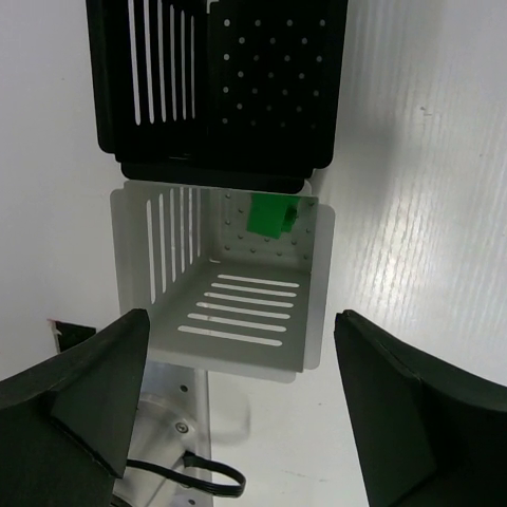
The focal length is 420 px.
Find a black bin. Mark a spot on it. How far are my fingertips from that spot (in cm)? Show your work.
Where the fingertips would meet: at (240, 319), depth ≈ 14.9 cm
Black bin: at (216, 92), depth ≈ 23.7 cm
Ahead = object depth − fingertip depth = 23.7 − 14.9 = 8.8 cm
Right of the fingertips ≈ -1.6 cm
Down from the fingertips ≈ -11.7 cm
Total distance = √(ahead² + right² + down²) = √(8.8² + (-1.6)² + (-11.7)²) = 14.7 cm
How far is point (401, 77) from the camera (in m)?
0.214
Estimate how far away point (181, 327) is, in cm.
19.9
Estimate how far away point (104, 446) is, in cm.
10.2
